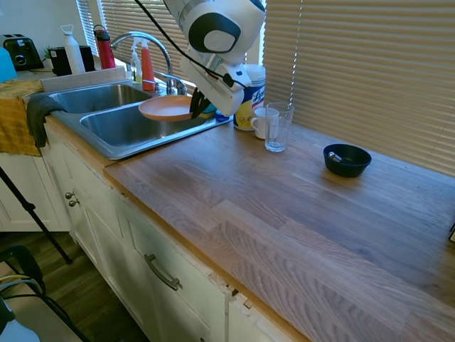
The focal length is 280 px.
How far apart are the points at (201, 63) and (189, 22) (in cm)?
16.6
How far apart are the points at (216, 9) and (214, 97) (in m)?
0.220
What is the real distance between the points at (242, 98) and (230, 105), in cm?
3.5
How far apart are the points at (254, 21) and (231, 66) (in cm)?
10.7
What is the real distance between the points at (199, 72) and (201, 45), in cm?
16.1
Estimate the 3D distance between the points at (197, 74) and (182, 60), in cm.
6.0
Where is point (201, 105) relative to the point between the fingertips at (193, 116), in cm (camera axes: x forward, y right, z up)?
-5.1, 2.9, 2.1
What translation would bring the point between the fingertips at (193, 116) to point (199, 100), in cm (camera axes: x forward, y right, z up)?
-5.2, 2.4, 3.2
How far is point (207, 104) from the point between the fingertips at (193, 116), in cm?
6.8
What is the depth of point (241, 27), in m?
0.566
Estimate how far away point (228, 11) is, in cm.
53.5
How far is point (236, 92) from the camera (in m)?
0.666
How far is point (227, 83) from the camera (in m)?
0.652
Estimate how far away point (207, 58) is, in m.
0.646
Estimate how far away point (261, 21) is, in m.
0.583
